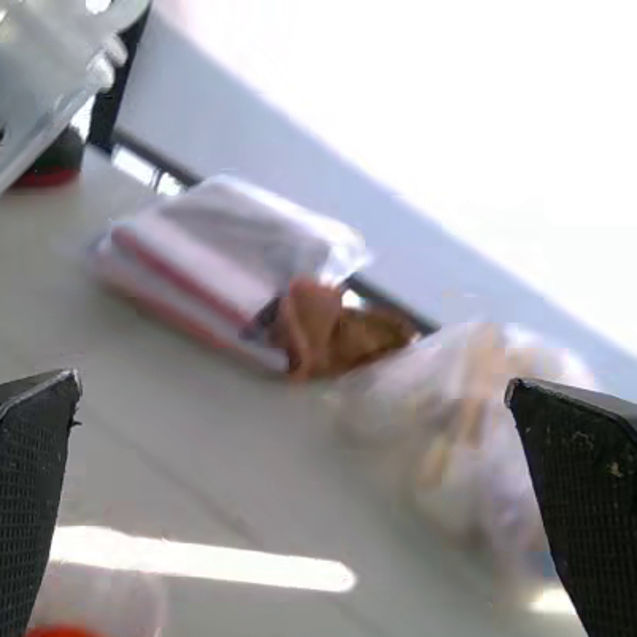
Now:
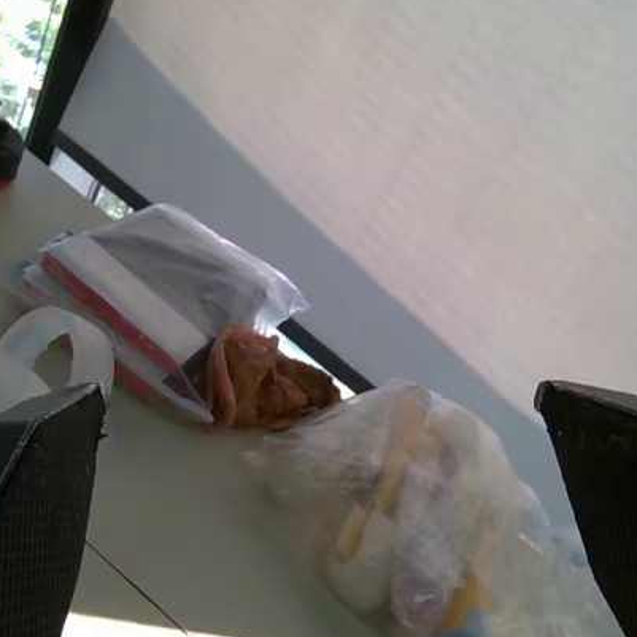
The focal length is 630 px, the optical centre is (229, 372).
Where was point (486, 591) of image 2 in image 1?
hidden
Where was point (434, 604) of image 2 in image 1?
[524, 521]
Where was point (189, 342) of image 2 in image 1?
[257, 298]
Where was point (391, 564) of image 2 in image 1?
[477, 488]
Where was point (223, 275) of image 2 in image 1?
[284, 234]
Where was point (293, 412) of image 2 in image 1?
[367, 354]
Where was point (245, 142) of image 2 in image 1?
[295, 109]
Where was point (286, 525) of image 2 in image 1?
[369, 461]
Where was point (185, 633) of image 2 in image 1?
[278, 559]
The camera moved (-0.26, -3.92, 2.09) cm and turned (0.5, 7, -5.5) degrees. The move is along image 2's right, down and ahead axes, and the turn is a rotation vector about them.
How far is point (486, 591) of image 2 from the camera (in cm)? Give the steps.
Same point in image 1: hidden, so can't triangulate
Depth ≈ 50.3 cm
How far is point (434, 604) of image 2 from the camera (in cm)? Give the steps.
Same point in image 1: (524, 521)
Lens distortion: small
Without the rotation = (524, 521) rotated by (-0.5, -7, 5.5) degrees = (421, 543)
Disparity in y = 543 - 604 = -61 px
Pixels from centre = 543 - 372 = 171 px
Depth = (focal length × move down - pixels from centre × move ahead) / disparity = (630 × (-3.92) - 171 × 2.09) / (-61) = (-2469.6 - 357.39) / (-61) = -2826.99 / (-61) = 46.3 cm
